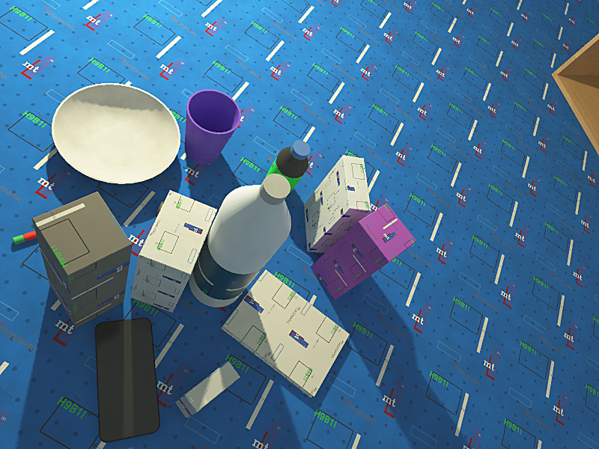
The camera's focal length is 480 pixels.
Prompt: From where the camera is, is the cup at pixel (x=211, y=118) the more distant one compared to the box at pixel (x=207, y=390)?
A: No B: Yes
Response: B

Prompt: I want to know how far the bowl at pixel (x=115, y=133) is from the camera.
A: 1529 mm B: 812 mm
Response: B

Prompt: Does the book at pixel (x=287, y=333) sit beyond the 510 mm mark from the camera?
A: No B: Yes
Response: B

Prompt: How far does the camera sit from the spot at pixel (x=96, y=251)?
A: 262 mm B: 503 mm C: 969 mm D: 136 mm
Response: B

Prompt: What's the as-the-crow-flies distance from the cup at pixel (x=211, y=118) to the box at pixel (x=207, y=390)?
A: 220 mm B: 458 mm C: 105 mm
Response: B

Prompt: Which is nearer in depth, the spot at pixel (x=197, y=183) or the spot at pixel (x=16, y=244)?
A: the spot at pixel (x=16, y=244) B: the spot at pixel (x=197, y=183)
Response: A

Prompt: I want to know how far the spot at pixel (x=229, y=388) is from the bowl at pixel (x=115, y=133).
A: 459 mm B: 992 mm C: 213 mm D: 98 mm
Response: A

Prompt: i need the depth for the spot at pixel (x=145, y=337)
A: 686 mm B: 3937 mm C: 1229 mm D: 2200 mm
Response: A

